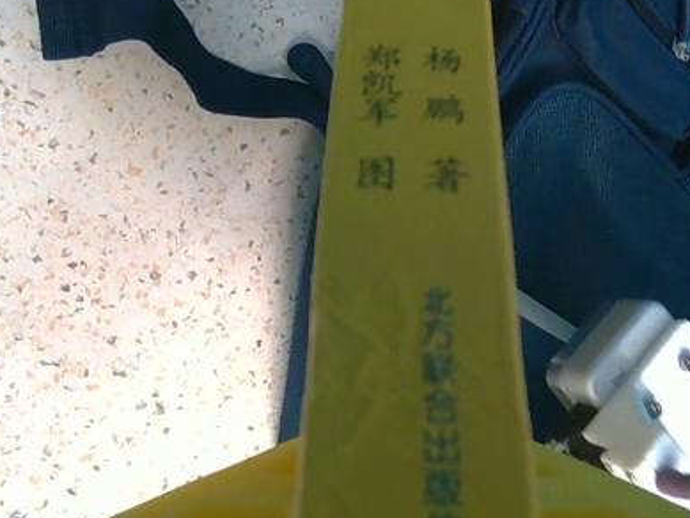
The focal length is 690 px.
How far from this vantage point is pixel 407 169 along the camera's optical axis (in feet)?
0.201

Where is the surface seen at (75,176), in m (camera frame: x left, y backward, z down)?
(0.093, -0.245, -0.029)

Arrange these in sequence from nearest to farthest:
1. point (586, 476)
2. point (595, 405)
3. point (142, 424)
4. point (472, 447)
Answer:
point (472, 447), point (586, 476), point (595, 405), point (142, 424)

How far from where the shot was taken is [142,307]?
0.866 feet

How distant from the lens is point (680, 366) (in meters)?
0.211

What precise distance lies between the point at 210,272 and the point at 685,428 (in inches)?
7.00

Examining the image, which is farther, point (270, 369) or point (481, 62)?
point (270, 369)

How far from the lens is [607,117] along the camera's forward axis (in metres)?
0.309

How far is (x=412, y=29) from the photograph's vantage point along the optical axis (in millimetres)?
69

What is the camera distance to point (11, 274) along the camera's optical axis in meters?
0.240

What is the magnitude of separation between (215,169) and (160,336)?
66 mm

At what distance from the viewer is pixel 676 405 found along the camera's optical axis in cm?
21.0

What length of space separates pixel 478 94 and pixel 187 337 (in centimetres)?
22.7

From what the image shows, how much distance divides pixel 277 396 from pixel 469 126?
0.817 feet

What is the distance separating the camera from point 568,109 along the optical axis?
11.57 inches

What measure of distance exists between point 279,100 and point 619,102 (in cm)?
16.3

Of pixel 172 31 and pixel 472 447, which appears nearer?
pixel 472 447

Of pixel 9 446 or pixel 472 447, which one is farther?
pixel 9 446

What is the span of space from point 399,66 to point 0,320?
21.5cm

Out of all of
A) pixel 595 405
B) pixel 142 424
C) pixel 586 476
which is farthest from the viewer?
pixel 142 424

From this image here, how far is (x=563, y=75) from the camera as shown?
297 mm

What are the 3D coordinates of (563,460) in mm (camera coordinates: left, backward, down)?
(-25, -79, 23)

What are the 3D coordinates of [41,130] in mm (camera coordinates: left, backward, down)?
(101, -237, -43)
